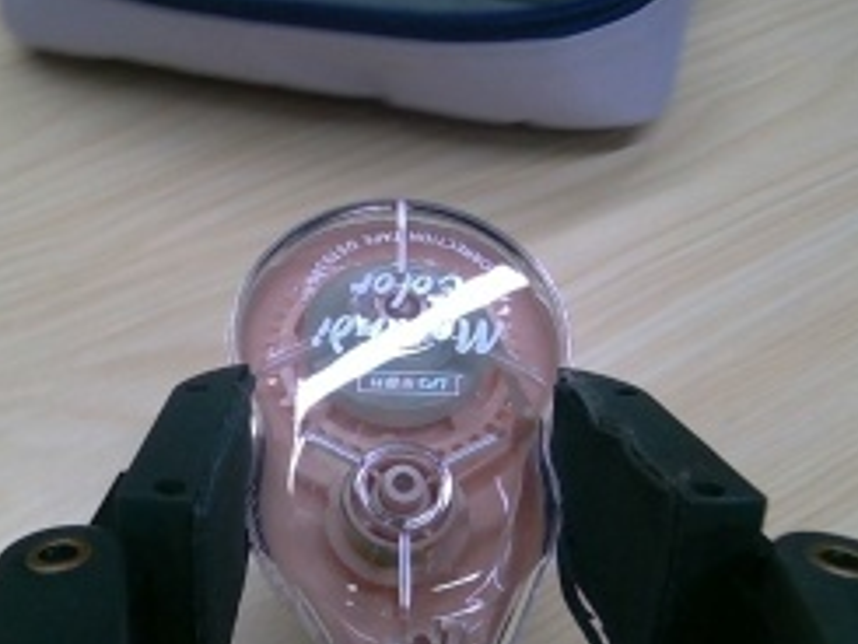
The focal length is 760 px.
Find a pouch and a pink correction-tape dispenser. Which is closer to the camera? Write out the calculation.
Pouch: pixel (544, 50), depth: about 19.3 cm
Pink correction-tape dispenser: pixel (397, 327), depth: about 10.1 cm
Compare the depths: 10.1 < 19.3
Answer: pink correction-tape dispenser
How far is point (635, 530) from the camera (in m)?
0.077
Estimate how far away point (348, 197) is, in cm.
22.0
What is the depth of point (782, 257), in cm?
20.4
